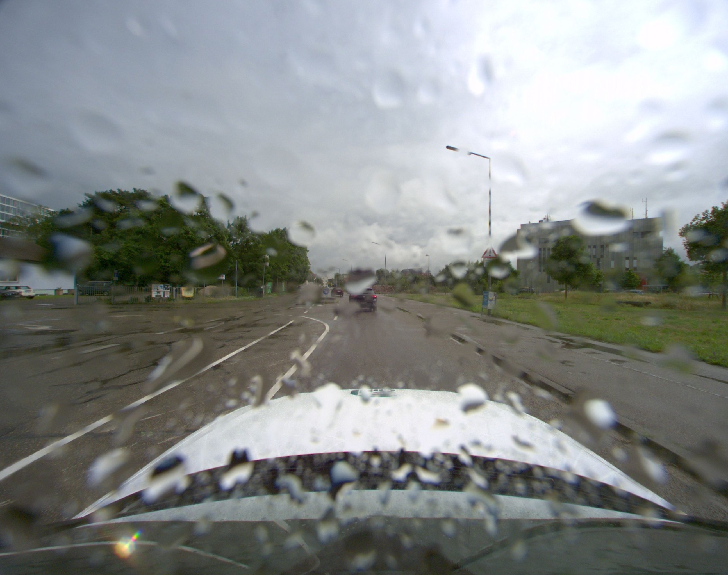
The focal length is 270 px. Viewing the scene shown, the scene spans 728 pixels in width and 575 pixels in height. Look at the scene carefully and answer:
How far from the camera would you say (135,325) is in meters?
11.7

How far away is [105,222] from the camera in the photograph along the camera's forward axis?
1932 inches

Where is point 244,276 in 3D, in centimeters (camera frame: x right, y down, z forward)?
(-1389, -106, 3030)

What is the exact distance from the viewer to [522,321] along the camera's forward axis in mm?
11381

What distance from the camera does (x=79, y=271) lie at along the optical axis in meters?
44.5

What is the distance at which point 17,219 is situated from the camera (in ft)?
202

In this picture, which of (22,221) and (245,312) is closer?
(245,312)

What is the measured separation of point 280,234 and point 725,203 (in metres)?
56.1

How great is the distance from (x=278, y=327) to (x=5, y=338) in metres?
8.43

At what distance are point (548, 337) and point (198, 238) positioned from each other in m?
23.8

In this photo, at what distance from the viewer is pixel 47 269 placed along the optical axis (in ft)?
120

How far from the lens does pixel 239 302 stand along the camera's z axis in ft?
80.5

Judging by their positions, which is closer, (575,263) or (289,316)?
(289,316)

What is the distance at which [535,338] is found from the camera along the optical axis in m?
7.60

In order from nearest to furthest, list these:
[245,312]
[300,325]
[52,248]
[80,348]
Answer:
[80,348], [300,325], [245,312], [52,248]

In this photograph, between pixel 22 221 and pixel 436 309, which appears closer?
pixel 436 309

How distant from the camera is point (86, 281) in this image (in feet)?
145

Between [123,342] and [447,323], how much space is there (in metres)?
10.9

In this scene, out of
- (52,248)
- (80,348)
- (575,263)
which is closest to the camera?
(80,348)

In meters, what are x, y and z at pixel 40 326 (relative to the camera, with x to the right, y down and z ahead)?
(-13.96, 1.70, 11.57)

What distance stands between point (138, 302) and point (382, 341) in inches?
928

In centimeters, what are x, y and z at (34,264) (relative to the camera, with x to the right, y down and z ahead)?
(-4259, -276, 3466)

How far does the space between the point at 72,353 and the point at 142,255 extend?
17264 mm
